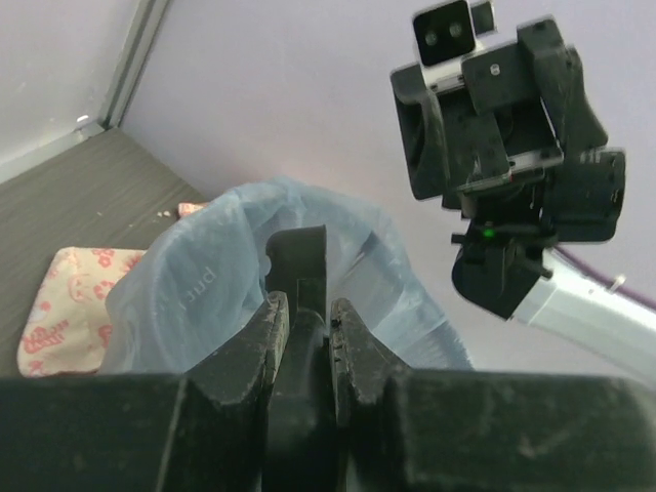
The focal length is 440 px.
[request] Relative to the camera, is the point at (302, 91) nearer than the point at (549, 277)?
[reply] no
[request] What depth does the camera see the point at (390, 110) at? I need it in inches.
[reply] From where the picture was taken, the point at (390, 110) is about 24.8 in away.
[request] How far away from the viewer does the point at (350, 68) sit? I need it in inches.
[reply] From where the picture was taken, the point at (350, 68) is about 24.0 in away.
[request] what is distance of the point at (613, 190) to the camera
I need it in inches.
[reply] The point at (613, 190) appears at a camera distance of 12.6 in.
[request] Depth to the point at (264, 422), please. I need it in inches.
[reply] The range from the camera to the point at (264, 422) is 2.9 in.
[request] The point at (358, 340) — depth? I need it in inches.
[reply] The camera is separated from the point at (358, 340) by 3.9 in.
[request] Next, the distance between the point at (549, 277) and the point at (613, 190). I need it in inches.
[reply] A straight line from the point at (549, 277) to the point at (613, 190) would be 3.2 in long.
